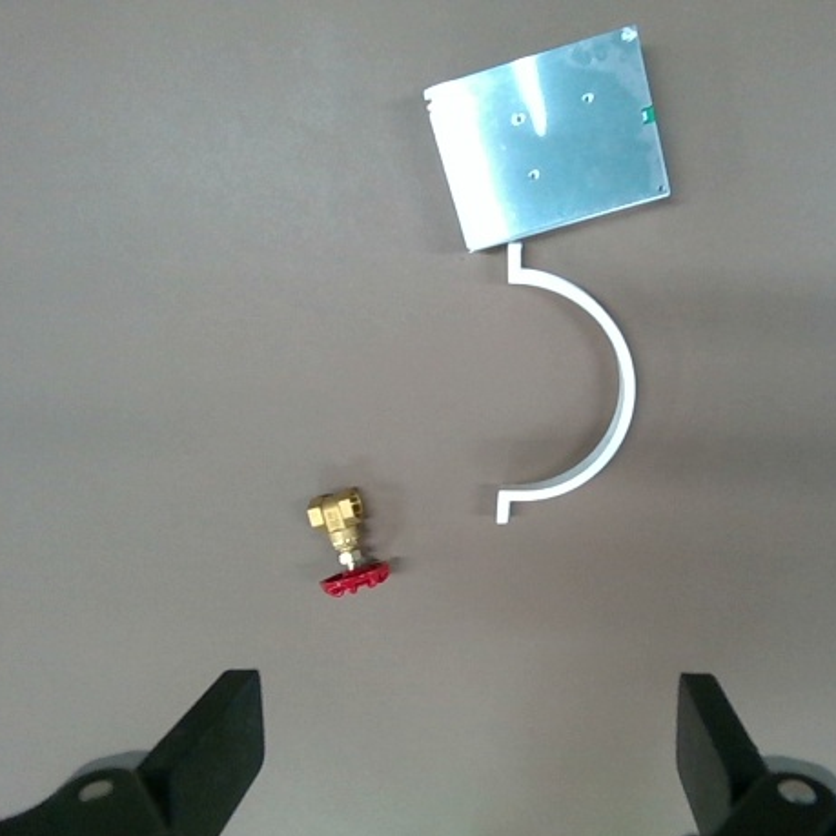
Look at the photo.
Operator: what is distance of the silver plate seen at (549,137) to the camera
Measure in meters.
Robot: Roughly 0.425 meters.
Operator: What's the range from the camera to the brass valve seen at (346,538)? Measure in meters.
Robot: 0.524 meters or so.
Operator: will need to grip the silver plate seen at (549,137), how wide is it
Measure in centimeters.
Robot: Looks like 13.0 centimeters.
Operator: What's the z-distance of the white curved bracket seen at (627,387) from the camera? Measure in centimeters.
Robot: It's about 48.4 centimeters away.
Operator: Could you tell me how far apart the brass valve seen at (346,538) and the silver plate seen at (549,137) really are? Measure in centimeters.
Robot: That's roughly 31.0 centimeters.
